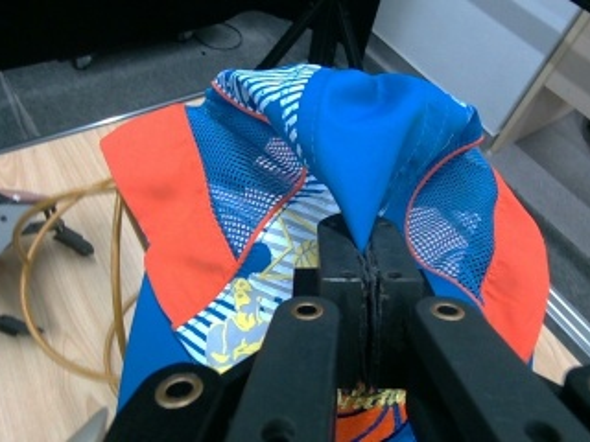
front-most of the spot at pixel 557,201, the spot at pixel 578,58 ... The spot at pixel 578,58
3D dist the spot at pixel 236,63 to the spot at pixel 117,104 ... 1.7 feet
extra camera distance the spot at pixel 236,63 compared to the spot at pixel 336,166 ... 5.3 feet
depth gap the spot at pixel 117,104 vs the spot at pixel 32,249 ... 3.6 feet
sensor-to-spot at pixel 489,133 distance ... 4.8 feet
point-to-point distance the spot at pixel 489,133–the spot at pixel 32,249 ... 4.9 feet
